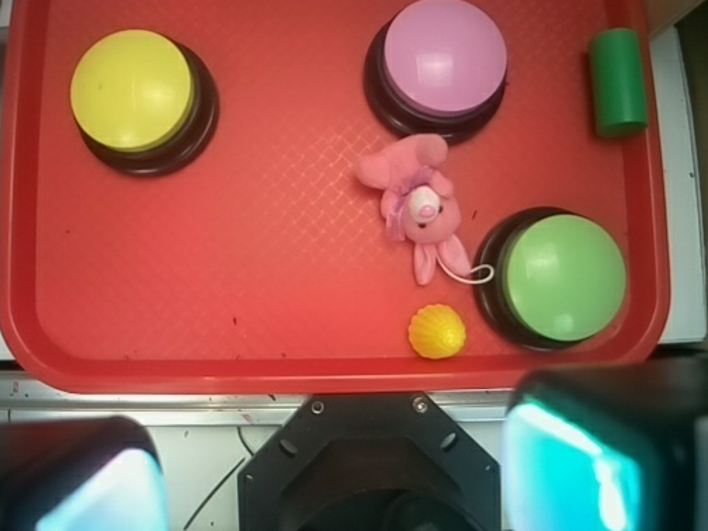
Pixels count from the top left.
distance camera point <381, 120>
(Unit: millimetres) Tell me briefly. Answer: Estimated at 319 mm.
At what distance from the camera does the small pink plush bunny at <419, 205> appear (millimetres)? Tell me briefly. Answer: Estimated at 286 mm.
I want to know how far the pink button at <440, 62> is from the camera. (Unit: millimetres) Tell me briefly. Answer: About 294 mm from the camera.
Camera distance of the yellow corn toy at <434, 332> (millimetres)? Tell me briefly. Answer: 296 mm.
